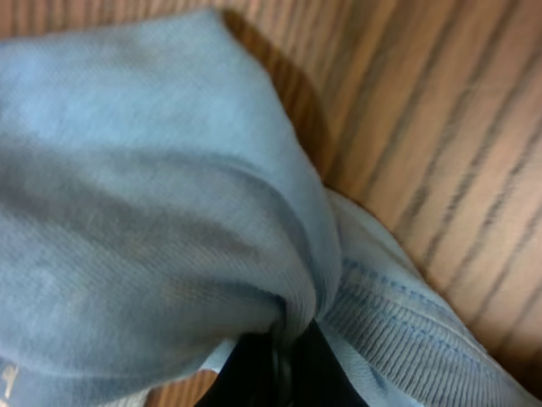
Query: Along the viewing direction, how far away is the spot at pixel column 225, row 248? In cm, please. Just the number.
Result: 9.2
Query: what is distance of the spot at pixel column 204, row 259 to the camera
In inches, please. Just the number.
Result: 3.7
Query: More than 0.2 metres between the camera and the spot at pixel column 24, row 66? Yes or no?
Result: no
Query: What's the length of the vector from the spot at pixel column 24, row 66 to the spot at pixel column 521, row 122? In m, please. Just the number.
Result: 0.117
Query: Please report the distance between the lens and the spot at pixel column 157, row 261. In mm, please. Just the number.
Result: 95
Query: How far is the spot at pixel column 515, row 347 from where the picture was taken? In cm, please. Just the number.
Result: 10.0
